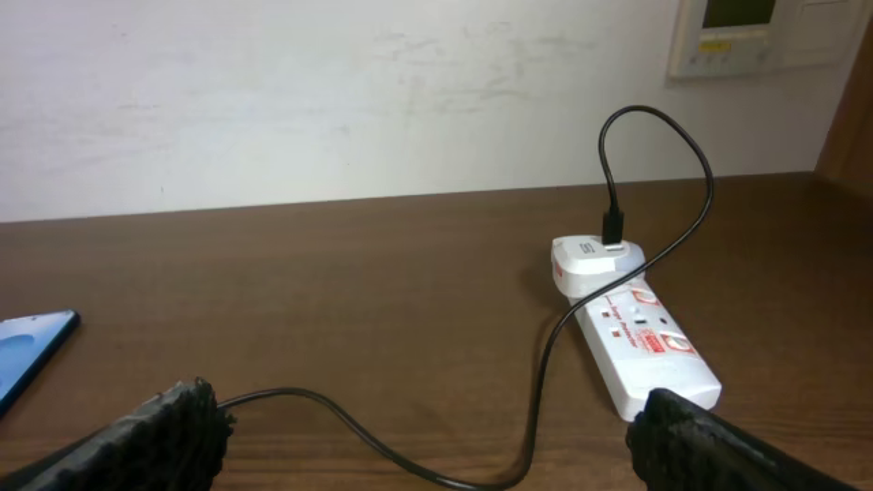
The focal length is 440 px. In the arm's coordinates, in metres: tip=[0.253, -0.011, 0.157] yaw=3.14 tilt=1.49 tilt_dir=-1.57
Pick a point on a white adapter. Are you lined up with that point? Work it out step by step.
White adapter: pixel (647, 356)
Going straight down, the gripper lands: below the picture
Offset right in the picture ≈ 0.136 m
Offset up in the picture ≈ 0.158 m
Picture right, in the arm's axes = (cos(yaw), sin(yaw)) = (cos(3.14), sin(3.14)) = (-1.000, 0.002)
Picture up, in the arm's axes = (-sin(yaw), cos(yaw)) = (-0.002, -1.000)
Move = offset right * picture right + offset up * picture up = 0.136 * (-1.000, 0.002) + 0.158 * (-0.002, -1.000) = (-0.136, -0.158) m
Goal = tip + move = (0.253, -0.011) + (-0.136, -0.158) = (0.117, -0.169) m
Length of the move = sqrt((-0.136)^2 + (-0.158)^2) = 0.208 m
Lined up (within 0.02 m)? 0.208 >= 0.02, so no
